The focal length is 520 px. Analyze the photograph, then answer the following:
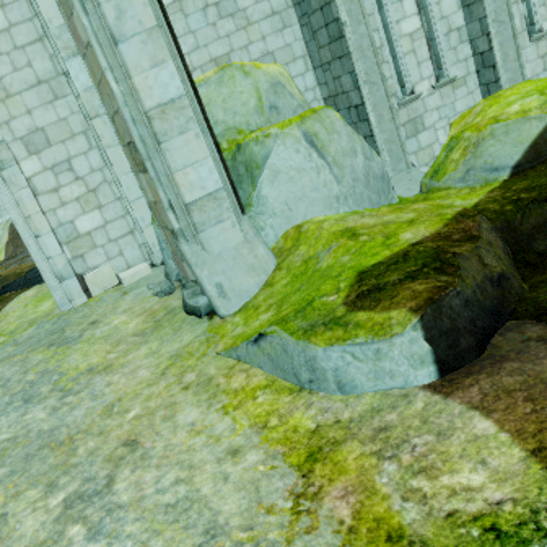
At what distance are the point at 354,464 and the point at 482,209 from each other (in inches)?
144

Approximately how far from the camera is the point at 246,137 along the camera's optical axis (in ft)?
22.8

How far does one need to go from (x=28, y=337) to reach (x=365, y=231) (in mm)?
6436

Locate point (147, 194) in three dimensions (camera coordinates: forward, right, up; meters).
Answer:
(7.20, -1.80, 1.10)

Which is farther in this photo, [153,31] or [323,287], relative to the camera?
[153,31]

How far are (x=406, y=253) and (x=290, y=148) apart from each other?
105 inches

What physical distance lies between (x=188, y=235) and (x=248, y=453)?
319 centimetres

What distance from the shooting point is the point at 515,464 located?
2.79 m

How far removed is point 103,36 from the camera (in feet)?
17.7

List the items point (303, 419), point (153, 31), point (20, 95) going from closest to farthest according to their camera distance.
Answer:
point (303, 419)
point (153, 31)
point (20, 95)

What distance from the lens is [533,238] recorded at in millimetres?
5585

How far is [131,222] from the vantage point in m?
9.75

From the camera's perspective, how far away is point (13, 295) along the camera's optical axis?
13441mm

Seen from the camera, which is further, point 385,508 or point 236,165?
point 236,165

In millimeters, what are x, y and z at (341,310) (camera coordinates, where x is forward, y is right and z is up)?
(4008, 464, -285)

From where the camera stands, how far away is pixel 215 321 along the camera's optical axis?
5.86m

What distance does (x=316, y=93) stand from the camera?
12.4m

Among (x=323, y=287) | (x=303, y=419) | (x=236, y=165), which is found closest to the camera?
(x=303, y=419)

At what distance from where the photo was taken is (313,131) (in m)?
6.92

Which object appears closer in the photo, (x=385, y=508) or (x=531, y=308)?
(x=385, y=508)

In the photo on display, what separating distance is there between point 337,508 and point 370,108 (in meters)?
9.62

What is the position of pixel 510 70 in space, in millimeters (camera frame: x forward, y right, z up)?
(12429, 4781, 4187)

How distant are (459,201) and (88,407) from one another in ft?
15.2
